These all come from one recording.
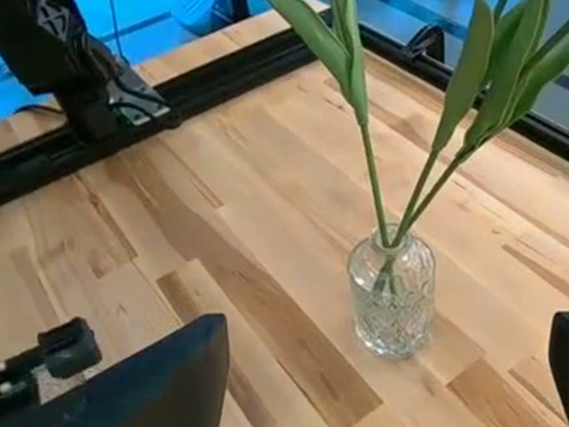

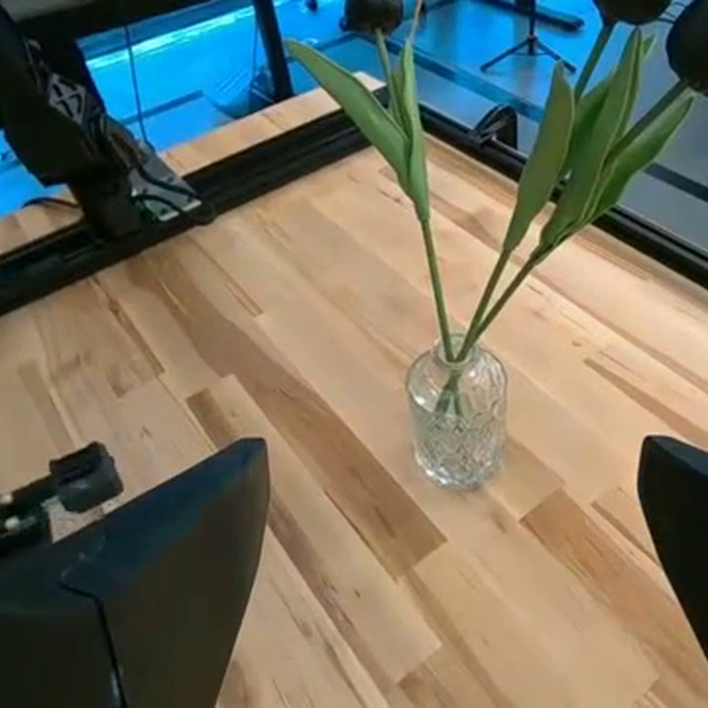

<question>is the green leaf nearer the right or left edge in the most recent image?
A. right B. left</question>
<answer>A. right</answer>
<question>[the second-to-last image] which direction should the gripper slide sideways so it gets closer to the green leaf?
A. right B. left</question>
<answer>A. right</answer>
